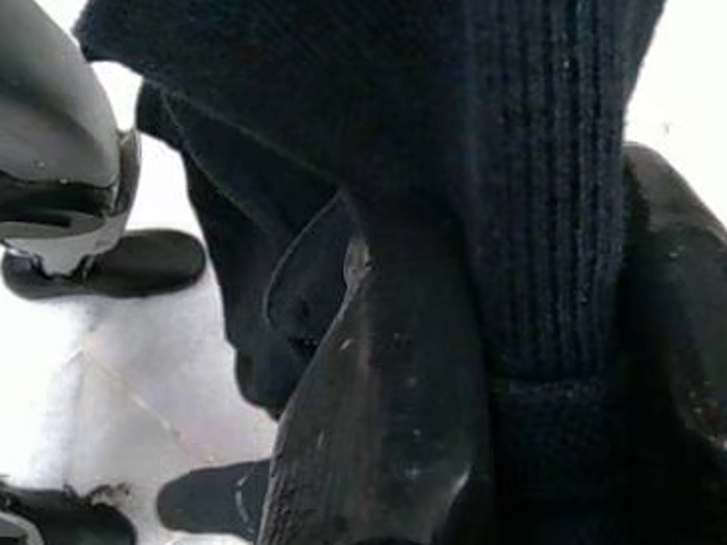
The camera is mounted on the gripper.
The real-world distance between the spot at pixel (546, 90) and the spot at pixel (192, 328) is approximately 0.796 m.
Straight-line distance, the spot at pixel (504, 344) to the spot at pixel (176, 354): 0.786 m.
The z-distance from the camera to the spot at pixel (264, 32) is 0.075 m.
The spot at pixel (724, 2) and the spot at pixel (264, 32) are 1.088 m apart.
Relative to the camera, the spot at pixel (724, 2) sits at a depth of 1.000 m.
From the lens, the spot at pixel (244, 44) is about 0.076 m away.
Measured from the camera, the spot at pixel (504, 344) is 0.065 m away.
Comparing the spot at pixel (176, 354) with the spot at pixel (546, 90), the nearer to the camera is the spot at pixel (546, 90).
